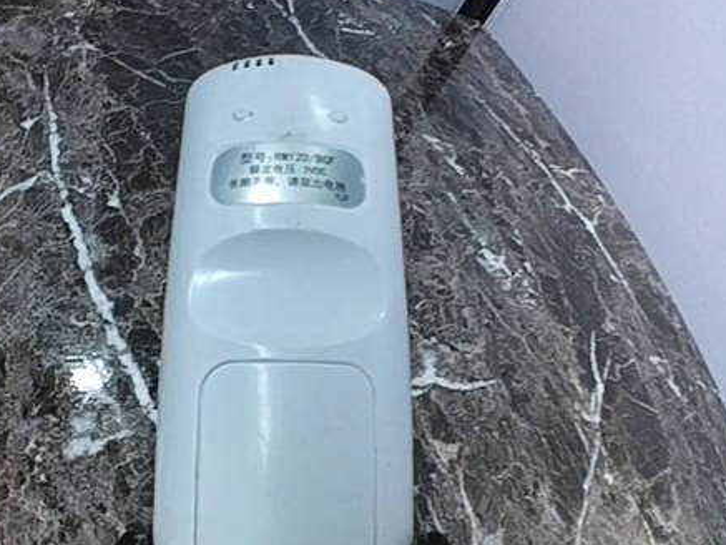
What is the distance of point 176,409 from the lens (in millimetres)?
87

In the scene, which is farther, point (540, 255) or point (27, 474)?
point (540, 255)

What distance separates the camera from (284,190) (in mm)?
97

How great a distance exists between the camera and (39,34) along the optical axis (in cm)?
30.4

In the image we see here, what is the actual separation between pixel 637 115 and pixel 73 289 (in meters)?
0.57

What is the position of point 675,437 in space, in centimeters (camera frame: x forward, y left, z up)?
(37.2, -23.6, -12.0)

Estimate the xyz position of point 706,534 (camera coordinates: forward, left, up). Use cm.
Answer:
(33.1, -25.2, -18.2)

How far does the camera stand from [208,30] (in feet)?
1.28

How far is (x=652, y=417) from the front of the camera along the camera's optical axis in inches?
14.61

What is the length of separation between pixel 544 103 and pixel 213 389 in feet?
2.05

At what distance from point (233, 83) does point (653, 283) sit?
490 millimetres

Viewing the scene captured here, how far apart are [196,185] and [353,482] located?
0.194 feet

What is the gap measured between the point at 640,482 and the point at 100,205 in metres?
0.36

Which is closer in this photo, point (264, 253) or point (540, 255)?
point (264, 253)

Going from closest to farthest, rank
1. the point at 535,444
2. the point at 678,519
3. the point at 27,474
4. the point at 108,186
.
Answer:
the point at 27,474 → the point at 108,186 → the point at 535,444 → the point at 678,519

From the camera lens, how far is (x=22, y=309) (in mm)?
203

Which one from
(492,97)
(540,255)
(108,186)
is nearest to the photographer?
(108,186)

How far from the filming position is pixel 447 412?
0.929 feet

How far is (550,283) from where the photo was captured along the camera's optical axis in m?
0.40

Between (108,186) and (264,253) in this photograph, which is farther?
(108,186)

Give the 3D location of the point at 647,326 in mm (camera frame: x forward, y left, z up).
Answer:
(440, -241, -44)

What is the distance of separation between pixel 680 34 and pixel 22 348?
2.075ft

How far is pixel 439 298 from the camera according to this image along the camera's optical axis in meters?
0.33
